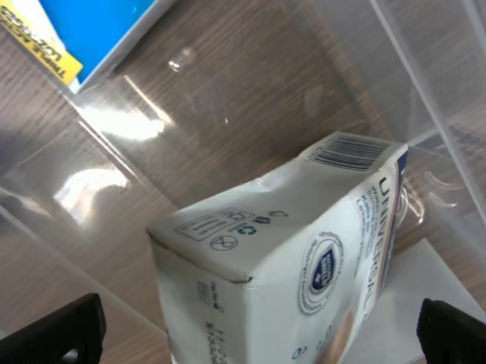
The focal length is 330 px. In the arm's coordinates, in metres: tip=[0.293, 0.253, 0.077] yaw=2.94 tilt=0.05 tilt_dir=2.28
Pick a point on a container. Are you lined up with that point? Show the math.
Container: pixel (250, 76)
Going straight down, the gripper lands at: (265, 301)
Error right in the image ≈ -0.005 m
Error up in the image ≈ 0.050 m
Image right, in the arm's axes = (cos(yaw), sin(yaw)) = (cos(2.94), sin(2.94)) = (-0.980, 0.200)
Image up, in the arm's axes = (-sin(yaw), cos(yaw)) = (-0.200, -0.980)
Move = error right × image right + error up × image up = -0.005 × (-0.980, 0.200) + 0.050 × (-0.200, -0.980) = (-0.005, -0.050) m
Goal = tip + move = (0.293, 0.253) + (-0.005, -0.050) = (0.288, 0.203) m
Length of the move = √((-0.005)² + (-0.050)²) = 0.050 m
Lined up (within 0.02 m)? 0.050 ≥ 0.02, so no
